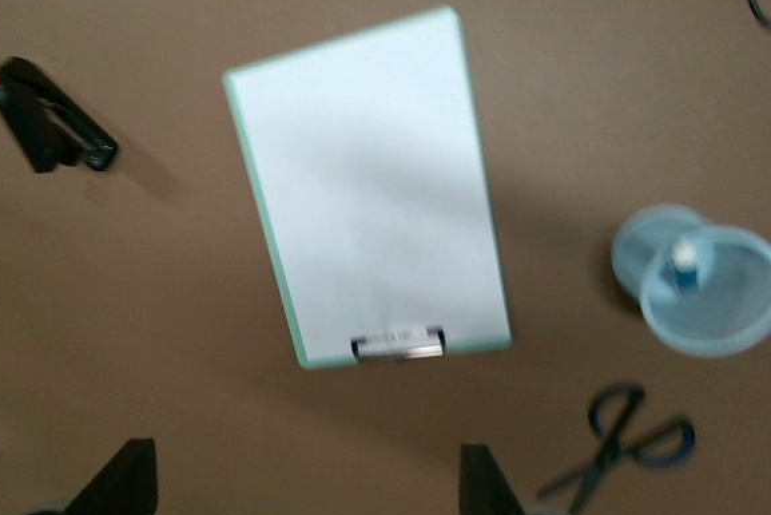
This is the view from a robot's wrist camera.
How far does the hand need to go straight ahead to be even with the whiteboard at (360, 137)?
13.3 inches

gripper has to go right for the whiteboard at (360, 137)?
yes

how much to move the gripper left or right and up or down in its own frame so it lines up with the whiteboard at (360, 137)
1.0 inches to the right and 5.6 inches up

